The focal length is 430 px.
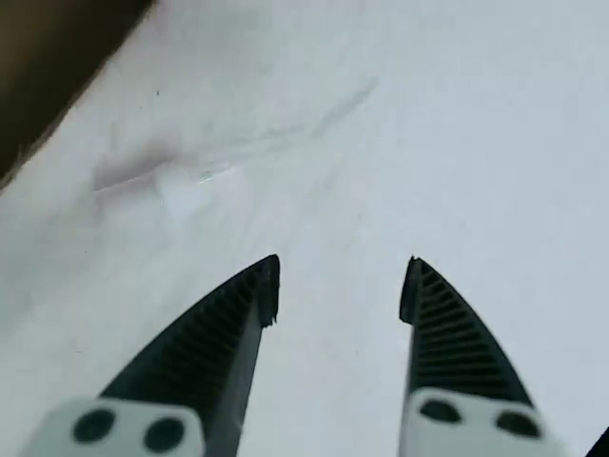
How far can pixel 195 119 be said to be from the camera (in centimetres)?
21.8

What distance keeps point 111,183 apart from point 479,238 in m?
0.252

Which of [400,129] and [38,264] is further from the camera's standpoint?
[400,129]

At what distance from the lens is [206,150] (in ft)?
0.730

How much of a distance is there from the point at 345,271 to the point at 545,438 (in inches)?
7.99

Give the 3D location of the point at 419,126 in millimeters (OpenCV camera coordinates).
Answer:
(77, -61, 279)

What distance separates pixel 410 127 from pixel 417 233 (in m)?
0.072

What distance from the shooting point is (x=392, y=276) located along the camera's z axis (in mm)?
290

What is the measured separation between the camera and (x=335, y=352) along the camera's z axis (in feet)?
0.933

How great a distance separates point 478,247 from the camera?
322 mm

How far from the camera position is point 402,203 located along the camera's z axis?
0.285 meters

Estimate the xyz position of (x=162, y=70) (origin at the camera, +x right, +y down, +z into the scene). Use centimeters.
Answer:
(-6.6, -7.2, 20.7)

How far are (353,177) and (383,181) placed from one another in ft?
0.077

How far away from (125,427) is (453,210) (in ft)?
0.898

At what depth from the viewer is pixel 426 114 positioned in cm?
28.0

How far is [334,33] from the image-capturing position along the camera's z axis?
242 mm

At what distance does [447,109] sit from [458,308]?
0.210 m

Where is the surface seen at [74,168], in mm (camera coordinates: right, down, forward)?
(-103, -24, 198)

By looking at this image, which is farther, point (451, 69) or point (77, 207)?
point (451, 69)

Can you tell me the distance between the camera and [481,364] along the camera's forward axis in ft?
0.299
